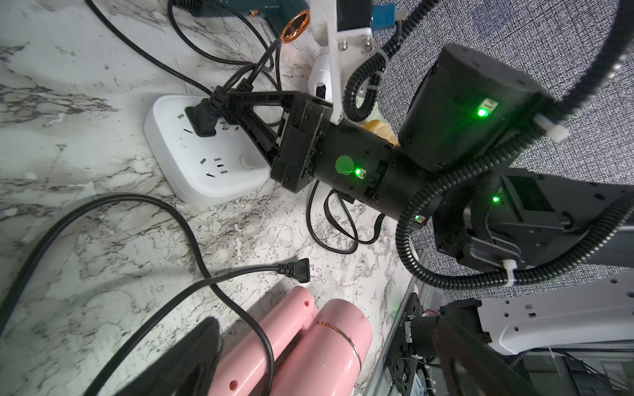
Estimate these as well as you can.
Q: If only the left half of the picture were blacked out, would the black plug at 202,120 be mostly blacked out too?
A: yes
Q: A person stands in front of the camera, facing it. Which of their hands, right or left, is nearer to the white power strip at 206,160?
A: right
